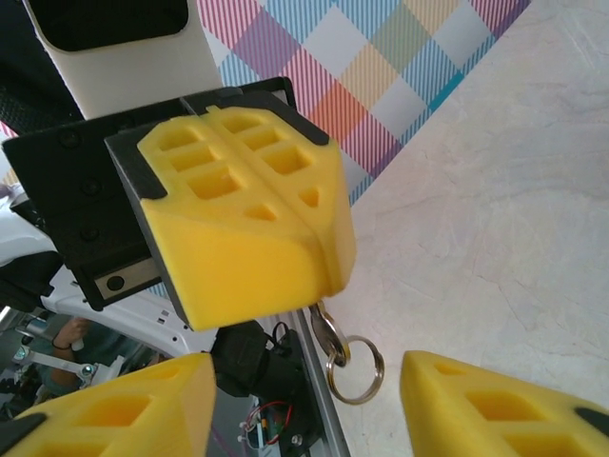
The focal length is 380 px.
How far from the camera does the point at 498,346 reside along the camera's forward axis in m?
0.337

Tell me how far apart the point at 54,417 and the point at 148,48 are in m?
0.115

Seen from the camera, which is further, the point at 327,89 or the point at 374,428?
the point at 327,89

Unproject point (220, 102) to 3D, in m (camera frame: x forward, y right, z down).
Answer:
(0.117, -0.025, -0.040)

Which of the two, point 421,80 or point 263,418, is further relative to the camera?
point 421,80

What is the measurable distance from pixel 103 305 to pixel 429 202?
480mm

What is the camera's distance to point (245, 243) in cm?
7.2

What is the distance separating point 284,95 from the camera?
0.155 m

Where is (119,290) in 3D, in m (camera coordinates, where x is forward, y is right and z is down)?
(0.140, -0.068, 0.023)

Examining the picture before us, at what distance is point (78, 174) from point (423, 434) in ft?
0.388

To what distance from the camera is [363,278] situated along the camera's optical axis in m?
0.558

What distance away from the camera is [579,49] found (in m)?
0.475

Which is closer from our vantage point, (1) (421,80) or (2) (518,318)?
(2) (518,318)

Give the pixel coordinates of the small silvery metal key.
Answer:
[326,335]

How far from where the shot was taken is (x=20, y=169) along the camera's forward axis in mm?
107

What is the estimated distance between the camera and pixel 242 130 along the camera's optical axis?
0.105m

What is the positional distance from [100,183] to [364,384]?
15.59 inches

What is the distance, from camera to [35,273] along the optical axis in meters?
0.402
